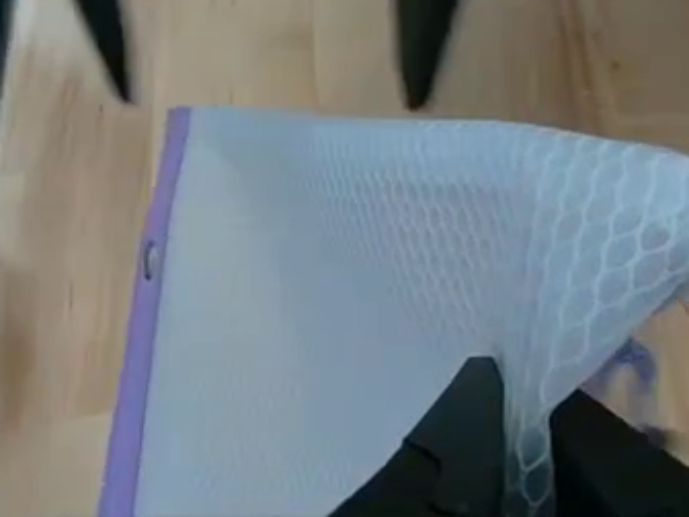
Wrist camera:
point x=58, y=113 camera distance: 0.378 m
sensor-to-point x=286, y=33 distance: 0.339 m
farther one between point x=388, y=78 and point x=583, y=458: point x=388, y=78
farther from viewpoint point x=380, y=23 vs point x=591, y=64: point x=380, y=23
